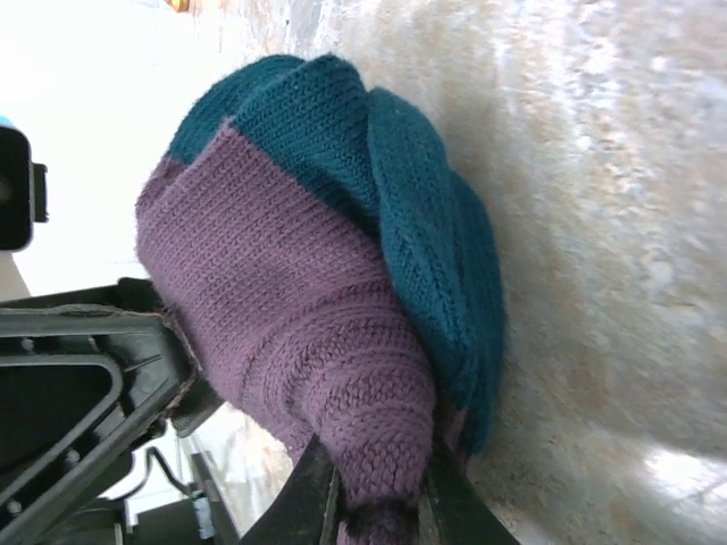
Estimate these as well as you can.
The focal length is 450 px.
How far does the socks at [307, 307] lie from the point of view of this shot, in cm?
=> Approximately 8.4 centimeters.
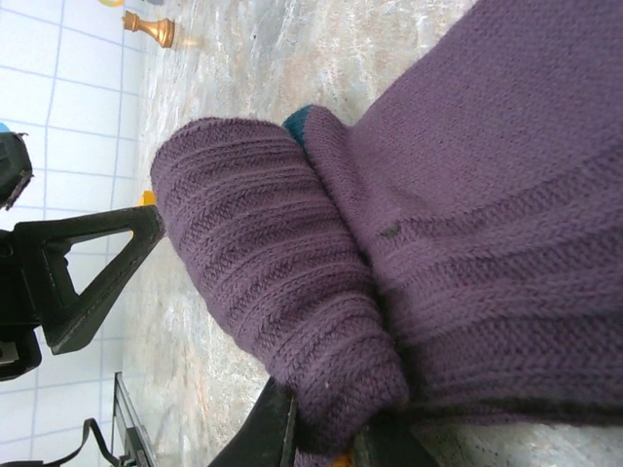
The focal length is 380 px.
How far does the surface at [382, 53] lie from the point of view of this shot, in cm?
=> Approximately 11.1 centimeters.
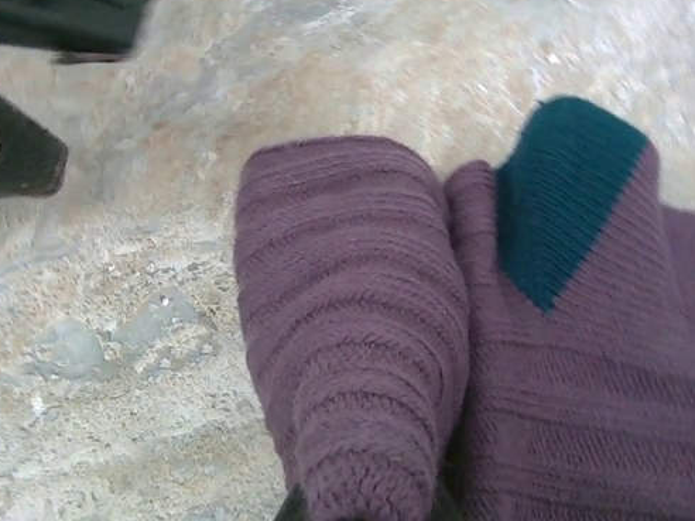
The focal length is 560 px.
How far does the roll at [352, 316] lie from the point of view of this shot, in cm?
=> Approximately 9.1 centimeters.
